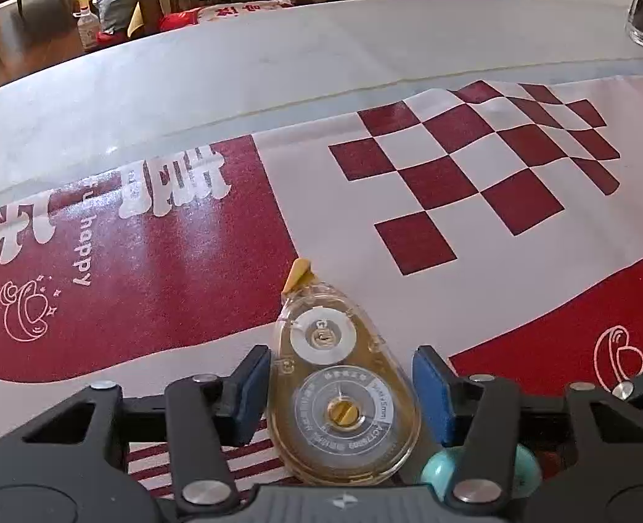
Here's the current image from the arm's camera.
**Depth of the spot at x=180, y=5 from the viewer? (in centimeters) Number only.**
137.6

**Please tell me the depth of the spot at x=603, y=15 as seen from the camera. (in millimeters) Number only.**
463

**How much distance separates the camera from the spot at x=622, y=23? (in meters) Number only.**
0.453

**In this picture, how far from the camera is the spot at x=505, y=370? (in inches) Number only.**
6.5

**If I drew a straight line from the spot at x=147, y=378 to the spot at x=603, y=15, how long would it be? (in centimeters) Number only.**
64.3

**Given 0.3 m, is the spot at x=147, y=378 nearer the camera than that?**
Yes.

